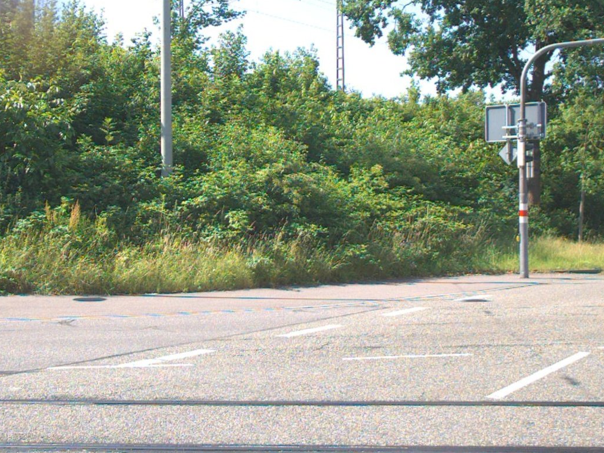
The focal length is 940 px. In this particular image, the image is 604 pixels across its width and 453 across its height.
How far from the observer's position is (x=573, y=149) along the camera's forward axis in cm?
4067

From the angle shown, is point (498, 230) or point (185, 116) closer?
point (185, 116)

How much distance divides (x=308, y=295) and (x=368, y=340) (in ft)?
22.3

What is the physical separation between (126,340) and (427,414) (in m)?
5.55

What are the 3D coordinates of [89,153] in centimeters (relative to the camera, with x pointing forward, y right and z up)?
(2427, -555, 182)

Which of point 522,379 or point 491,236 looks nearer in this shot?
point 522,379

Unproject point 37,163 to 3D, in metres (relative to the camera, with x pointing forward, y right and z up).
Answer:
(19.94, -5.69, 1.29)

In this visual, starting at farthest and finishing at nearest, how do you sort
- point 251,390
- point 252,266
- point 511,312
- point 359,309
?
point 252,266 > point 359,309 > point 511,312 > point 251,390

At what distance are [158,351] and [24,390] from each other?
8.86 ft

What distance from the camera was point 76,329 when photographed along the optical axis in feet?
43.9

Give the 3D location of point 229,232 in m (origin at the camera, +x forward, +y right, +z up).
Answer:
(19.80, -1.51, -0.11)

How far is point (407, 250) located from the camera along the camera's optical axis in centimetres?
2485

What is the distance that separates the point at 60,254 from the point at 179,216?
10.2 ft

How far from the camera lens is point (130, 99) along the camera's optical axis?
1033 inches

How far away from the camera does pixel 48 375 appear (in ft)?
29.7

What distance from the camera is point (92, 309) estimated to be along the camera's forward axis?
51.8 feet

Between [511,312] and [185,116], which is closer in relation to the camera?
[511,312]

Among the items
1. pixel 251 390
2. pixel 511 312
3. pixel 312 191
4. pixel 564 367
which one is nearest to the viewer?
pixel 251 390

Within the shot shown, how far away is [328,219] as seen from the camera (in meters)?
23.2

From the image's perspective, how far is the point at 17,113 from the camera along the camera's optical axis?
19.5 metres

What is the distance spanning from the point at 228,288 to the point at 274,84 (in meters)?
17.8

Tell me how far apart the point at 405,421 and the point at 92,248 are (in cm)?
1281

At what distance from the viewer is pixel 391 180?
28.6 m
